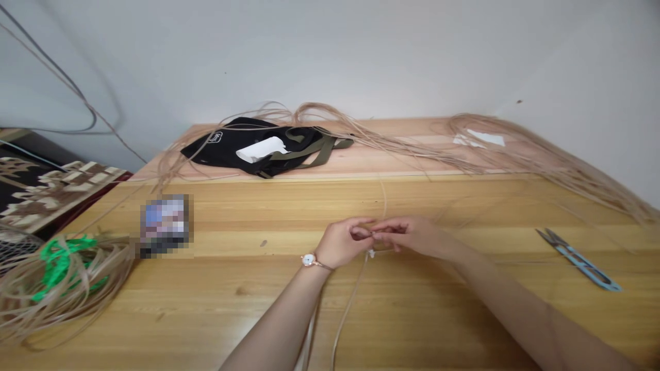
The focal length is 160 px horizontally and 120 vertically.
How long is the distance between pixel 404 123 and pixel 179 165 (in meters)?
0.735

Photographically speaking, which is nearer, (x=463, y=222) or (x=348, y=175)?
(x=463, y=222)

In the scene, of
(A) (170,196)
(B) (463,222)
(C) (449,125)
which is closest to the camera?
(B) (463,222)

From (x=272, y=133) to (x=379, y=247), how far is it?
19.97 inches

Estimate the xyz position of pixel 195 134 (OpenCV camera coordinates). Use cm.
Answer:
(-45.8, -23.8, 56.5)

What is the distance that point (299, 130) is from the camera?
531 millimetres

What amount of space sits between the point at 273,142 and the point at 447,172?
0.477 metres

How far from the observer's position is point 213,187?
401 millimetres

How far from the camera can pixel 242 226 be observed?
331mm

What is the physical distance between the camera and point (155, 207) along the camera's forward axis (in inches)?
14.89

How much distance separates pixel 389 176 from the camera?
16.20 inches

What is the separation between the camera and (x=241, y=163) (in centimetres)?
44.7

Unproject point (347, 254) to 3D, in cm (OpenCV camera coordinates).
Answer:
(2.8, 12.7, 23.1)

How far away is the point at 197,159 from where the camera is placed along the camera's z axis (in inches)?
18.15

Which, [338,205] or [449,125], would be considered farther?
[449,125]

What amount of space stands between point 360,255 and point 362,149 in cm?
37.1

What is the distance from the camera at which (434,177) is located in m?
0.404

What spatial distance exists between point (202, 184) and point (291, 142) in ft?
0.917

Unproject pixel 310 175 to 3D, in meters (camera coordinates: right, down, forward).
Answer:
(-0.046, -0.037, 0.424)

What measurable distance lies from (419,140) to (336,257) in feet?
1.661

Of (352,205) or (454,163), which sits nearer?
(352,205)

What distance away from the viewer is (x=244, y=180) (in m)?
0.412

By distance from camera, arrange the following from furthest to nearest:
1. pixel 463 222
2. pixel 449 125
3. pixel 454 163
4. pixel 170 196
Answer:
pixel 449 125 → pixel 454 163 → pixel 170 196 → pixel 463 222
